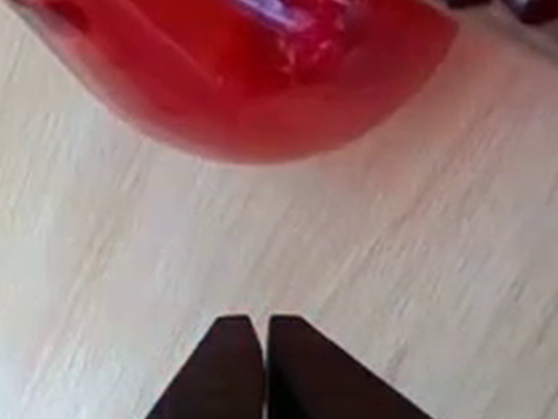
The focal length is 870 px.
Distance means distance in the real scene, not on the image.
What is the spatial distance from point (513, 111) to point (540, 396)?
0.147 feet

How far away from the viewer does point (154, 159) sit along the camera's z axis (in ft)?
0.61

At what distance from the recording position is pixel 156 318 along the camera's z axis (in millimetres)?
185

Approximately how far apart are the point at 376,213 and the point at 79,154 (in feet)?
0.25

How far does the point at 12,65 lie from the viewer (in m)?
0.21

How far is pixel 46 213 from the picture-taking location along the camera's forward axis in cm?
20.5

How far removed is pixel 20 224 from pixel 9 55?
4.3 cm

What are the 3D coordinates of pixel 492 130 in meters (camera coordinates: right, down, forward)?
(0.034, -0.013, 0.147)

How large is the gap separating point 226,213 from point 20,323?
2.65 inches

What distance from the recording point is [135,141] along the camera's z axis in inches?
7.49

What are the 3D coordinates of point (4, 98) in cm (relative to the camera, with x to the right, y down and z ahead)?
(-6.9, -2.8, 21.5)

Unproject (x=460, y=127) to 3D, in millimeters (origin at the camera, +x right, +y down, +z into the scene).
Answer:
(30, -14, 150)

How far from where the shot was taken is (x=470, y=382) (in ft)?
0.48

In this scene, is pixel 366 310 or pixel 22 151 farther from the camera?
pixel 22 151

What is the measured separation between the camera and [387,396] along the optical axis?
3.19 inches

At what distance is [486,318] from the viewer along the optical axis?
0.15 meters

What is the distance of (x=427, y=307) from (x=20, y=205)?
10.8cm

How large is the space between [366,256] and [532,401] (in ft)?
0.12

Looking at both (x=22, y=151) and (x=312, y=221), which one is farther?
(x=22, y=151)

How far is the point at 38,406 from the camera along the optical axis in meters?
0.20
